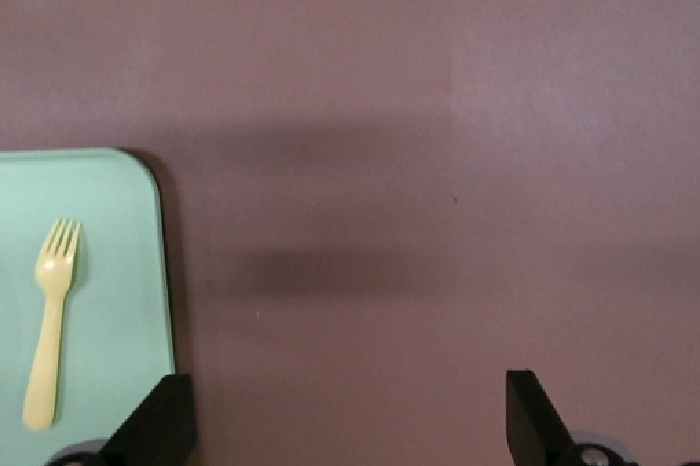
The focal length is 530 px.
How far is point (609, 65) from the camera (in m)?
0.326
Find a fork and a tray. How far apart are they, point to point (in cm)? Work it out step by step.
Fork: at (50, 320), depth ≈ 37.7 cm
Tray: at (107, 268), depth ≈ 37.0 cm
Gap in the image plane ≈ 6.0 cm
Depth gap = 37.7 − 37.0 = 0.7 cm
Straight-line distance = √(gap in the image plane² + depth gap²) = √(6.0² + 0.7²) = 6.0 cm
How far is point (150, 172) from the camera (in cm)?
35.9
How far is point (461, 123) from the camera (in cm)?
33.8
